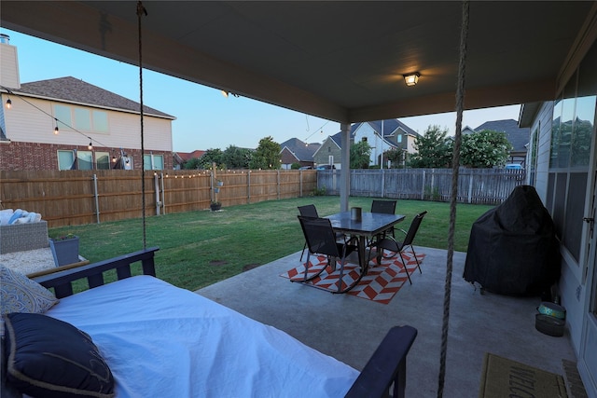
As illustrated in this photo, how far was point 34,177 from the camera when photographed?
263 inches

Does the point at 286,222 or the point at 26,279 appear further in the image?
the point at 286,222

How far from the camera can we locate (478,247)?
3141mm

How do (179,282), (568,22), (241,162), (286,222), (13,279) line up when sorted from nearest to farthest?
(13,279) < (568,22) < (179,282) < (286,222) < (241,162)

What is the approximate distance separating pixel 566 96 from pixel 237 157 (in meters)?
24.2

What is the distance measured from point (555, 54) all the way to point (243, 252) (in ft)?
15.8

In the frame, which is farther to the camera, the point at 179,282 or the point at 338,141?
the point at 338,141

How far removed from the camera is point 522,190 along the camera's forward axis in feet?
10.2

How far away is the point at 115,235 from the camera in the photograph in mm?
6090

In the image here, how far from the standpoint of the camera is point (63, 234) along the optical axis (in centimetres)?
612

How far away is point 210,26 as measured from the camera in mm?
2441

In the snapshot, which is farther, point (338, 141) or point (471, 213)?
point (338, 141)

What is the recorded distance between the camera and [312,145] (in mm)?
35781

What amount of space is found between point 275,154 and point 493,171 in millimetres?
13421

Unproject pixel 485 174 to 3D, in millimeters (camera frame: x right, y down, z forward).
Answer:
(7204, -934, 10812)

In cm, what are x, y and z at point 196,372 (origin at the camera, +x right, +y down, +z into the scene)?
(-40, 67, 109)

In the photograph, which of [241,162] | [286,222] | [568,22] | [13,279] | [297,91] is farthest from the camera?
[241,162]

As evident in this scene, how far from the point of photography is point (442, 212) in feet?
28.4

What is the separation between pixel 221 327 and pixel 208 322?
82mm

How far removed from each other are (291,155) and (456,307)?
1193 inches

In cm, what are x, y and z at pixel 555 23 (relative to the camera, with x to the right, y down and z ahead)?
(218, -149, 238)

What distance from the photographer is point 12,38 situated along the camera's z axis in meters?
5.86

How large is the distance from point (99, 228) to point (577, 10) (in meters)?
8.70
